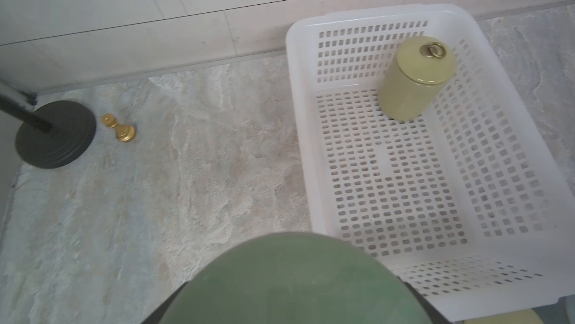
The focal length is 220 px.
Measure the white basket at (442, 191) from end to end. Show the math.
Real size ≈ 36.0 cm
Edge pixels: (413, 4), (470, 317)
Size in pixels = √((470 − 413)² + (317 − 4)²) = 318 px
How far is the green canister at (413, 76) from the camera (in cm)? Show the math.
Real size ≈ 7.3 cm
Edge pixels: (392, 59), (435, 95)
Size in pixels = √((435 − 392)² + (95 − 59)²) = 56 px
Distance from the camera = focal length × real size / size in pixels = 220 × 7.3 / 56 = 28.7 cm
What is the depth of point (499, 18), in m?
0.443
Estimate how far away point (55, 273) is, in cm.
29.3
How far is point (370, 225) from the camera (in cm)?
30.9
